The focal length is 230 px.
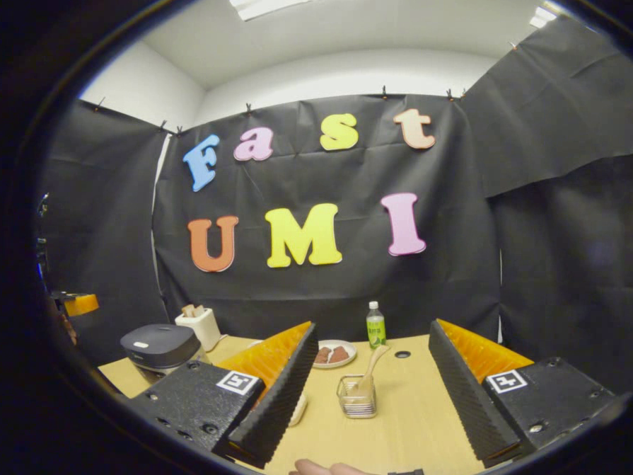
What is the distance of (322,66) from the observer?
4.303 ft

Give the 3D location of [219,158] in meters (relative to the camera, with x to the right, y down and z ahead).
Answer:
(-0.582, -0.494, 1.165)

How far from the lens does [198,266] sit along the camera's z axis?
1.108 m

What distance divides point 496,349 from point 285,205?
3.540 ft

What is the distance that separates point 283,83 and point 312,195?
1.151m

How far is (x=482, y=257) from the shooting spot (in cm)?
85.0

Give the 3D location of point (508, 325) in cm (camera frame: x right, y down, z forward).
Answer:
(87.2, 49.1, 71.5)

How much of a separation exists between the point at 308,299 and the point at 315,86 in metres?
1.451

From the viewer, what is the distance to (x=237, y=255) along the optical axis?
109.7 centimetres

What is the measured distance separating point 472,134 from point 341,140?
70.9 centimetres

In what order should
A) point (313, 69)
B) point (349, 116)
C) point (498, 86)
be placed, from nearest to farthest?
point (498, 86) < point (349, 116) < point (313, 69)

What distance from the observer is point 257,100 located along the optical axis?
1.305 m

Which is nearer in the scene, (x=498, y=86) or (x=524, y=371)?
(x=524, y=371)

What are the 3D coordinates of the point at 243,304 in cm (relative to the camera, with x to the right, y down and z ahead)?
(-37.8, 36.7, 106.3)

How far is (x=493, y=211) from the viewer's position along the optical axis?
84.3 centimetres

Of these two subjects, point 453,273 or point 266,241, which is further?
point 266,241

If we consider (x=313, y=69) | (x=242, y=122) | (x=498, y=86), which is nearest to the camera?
(x=498, y=86)

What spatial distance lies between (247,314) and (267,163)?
2.823 ft

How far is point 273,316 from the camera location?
103.6cm

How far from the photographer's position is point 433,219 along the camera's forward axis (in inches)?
36.98

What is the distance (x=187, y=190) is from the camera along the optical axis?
117.0 centimetres

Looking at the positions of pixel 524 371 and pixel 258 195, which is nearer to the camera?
pixel 524 371

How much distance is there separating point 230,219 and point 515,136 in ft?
4.575
